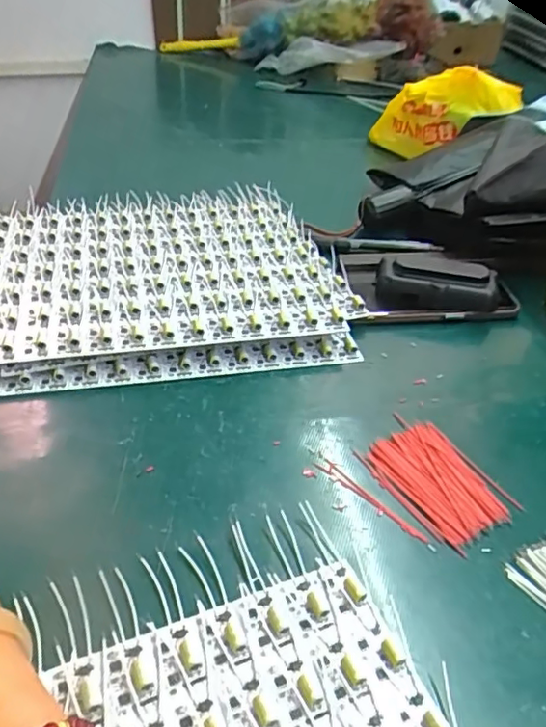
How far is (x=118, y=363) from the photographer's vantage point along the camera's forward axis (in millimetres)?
427

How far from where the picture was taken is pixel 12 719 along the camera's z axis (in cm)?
19.7

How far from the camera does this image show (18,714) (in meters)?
0.199

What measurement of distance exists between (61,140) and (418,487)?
1039 mm

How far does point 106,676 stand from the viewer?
0.870 ft

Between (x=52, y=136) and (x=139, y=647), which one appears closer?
(x=139, y=647)

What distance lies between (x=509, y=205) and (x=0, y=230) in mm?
478

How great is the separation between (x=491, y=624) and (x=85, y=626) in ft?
0.662

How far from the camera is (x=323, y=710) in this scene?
260mm

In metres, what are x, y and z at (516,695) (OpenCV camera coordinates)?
(0.113, 0.155, 0.271)

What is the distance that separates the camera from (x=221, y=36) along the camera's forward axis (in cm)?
113.0

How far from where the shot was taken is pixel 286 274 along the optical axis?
0.509m

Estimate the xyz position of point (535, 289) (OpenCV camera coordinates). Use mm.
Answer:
(243, -68, 538)

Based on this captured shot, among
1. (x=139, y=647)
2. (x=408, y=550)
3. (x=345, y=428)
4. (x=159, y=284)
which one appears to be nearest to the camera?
(x=139, y=647)

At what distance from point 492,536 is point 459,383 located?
5.44 inches

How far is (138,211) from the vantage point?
589mm

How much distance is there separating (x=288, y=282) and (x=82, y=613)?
0.309 m

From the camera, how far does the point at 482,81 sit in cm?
69.3

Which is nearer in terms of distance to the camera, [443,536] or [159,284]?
[443,536]

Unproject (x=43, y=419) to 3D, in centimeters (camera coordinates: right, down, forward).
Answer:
(-15.4, 3.8, 39.1)

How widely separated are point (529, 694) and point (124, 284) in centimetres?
39.2

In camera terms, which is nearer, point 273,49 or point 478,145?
point 478,145

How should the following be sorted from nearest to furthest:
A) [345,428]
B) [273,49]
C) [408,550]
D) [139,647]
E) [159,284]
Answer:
1. [139,647]
2. [408,550]
3. [345,428]
4. [159,284]
5. [273,49]
